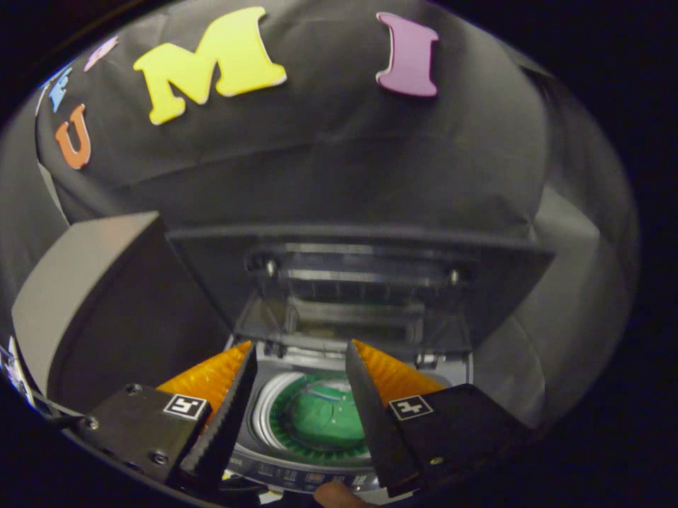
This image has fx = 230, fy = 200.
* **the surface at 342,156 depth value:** 19.0 inches
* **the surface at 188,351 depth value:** 9.5 inches
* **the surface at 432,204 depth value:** 22.6 inches
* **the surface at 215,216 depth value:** 24.1 inches
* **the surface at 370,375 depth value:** 4.1 inches
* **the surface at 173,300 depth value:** 9.2 inches
